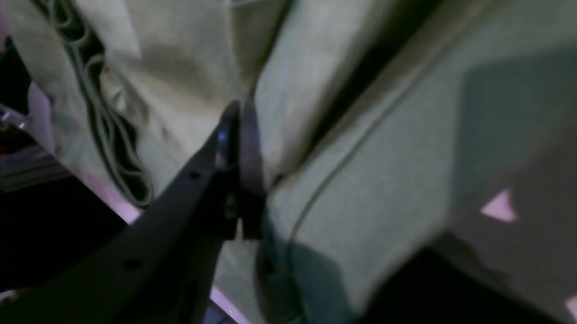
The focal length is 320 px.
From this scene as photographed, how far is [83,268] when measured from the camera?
0.174 feet

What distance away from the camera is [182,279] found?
0.06 metres

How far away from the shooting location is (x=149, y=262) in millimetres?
55

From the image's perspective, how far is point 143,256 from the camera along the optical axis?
0.06 m

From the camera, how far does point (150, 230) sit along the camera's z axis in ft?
0.20

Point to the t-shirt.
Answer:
(388, 117)

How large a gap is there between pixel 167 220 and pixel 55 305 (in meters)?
0.02

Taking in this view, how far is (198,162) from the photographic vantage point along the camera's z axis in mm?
85

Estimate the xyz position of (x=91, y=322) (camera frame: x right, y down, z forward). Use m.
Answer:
(-0.027, 0.022, 0.042)

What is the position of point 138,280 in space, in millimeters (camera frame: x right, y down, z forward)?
(-24, 19, 50)

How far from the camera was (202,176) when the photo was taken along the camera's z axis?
0.08m

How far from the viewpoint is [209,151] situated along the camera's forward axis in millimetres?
89
